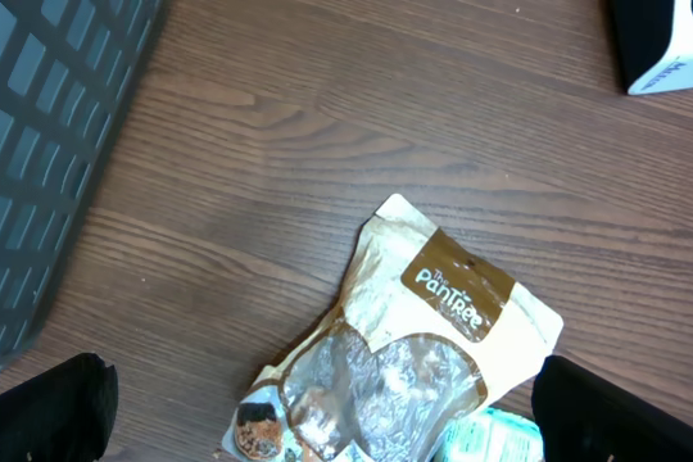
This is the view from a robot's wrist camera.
The distance separating the white barcode scanner at (666, 30) from the fingertips is 15 in.
The range from the camera to the snack pouch at (435, 334) is 11 in.
To grasp the snack pouch at (435, 334), the jaws have to slide right.
